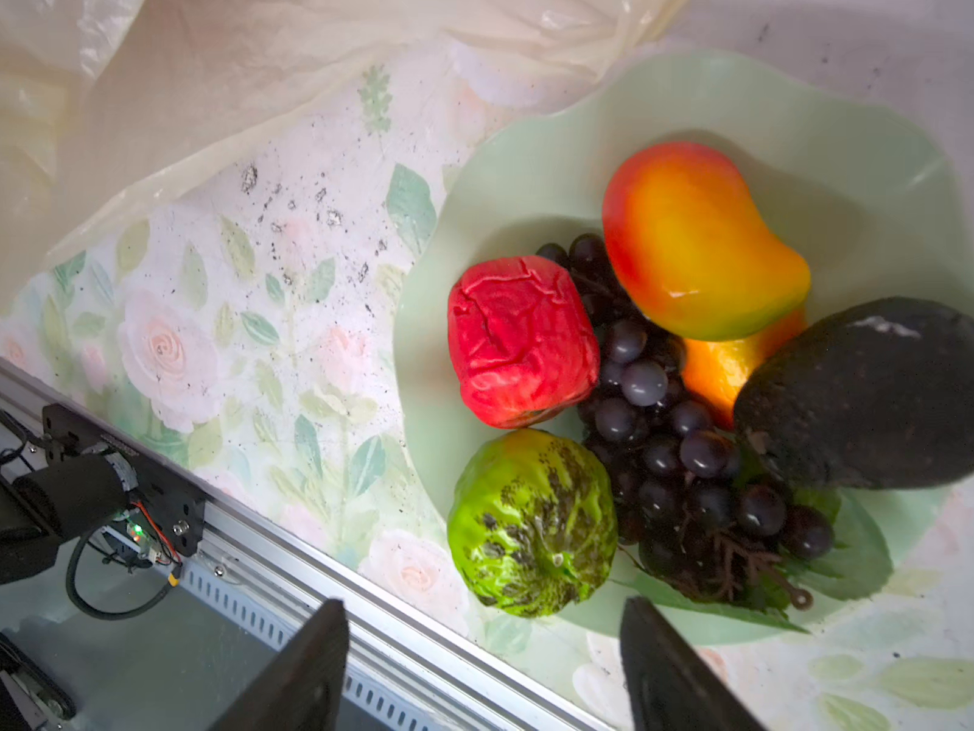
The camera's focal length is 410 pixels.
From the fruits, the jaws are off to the left as seen in the photo.
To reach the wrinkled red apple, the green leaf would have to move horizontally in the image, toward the left.
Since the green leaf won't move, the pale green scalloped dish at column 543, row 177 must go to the right in the image to meet it.
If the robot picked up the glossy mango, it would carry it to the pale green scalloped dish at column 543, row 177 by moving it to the left in the frame.
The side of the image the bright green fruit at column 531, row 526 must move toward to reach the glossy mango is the right.
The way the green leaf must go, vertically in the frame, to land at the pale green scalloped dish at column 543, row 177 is up.
